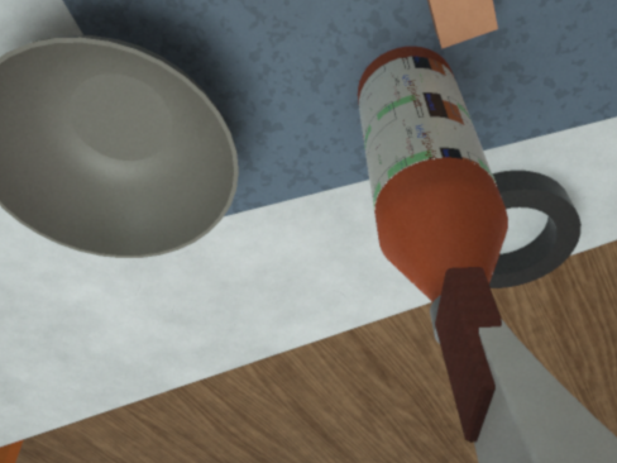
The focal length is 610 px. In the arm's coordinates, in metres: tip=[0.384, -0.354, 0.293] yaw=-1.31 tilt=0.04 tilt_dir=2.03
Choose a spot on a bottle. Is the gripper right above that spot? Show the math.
Bottle: pixel (427, 171)
Going straight down, the gripper lands: above the picture
Error right in the picture ≈ 0.086 m
Error up in the picture ≈ -0.108 m
Picture right, in the arm's axes = (cos(yaw), sin(yaw)) = (cos(-1.31), sin(-1.31)) = (0.258, -0.966)
Picture up, in the arm's axes = (-sin(yaw), cos(yaw)) = (0.966, 0.258)
Move = error right · picture right + error up · picture up = 0.086 · (0.258, -0.966) + (-0.108) · (0.966, 0.258) = (-0.082, -0.111) m
Target = tip + move = (0.384, -0.354) + (-0.082, -0.111) = (0.302, -0.465) m
Length of the move = √((-0.082)² + (-0.111)²) = 0.138 m
Lined up (within 0.02 m)? 0.138 ≥ 0.02, so no
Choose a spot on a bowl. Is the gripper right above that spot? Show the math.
Bowl: pixel (100, 147)
Going straight down, the gripper lands: above the picture
Error right in the picture ≈ -0.131 m
Error up in the picture ≈ -0.182 m
Picture right, in the arm's axes = (cos(yaw), sin(yaw)) = (cos(-1.31), sin(-1.31)) = (0.258, -0.966)
Picture up, in the arm's axes = (-sin(yaw), cos(yaw)) = (0.966, 0.258)
Move = error right · picture right + error up · picture up = -0.131 · (0.258, -0.966) + (-0.182) · (0.966, 0.258) = (-0.210, 0.080) m
Target = tip + move = (0.384, -0.354) + (-0.210, 0.080) = (0.174, -0.274) m
Length of the move = √((-0.210)² + 0.080²) = 0.225 m
Lined up (within 0.02 m)? 0.225 ≥ 0.02, so no
